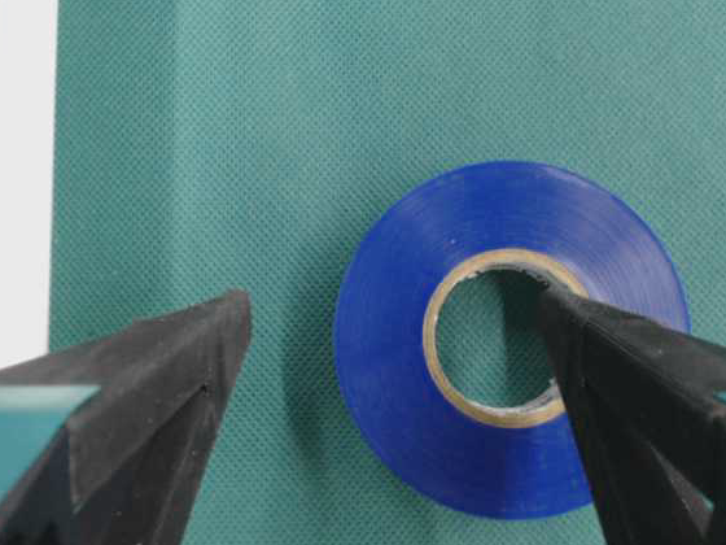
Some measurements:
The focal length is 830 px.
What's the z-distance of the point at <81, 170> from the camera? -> 19.6 cm.
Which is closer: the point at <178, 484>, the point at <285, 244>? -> The point at <178, 484>.
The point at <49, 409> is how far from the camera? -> 9.8 cm.
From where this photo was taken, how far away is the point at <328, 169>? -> 19.5 cm.
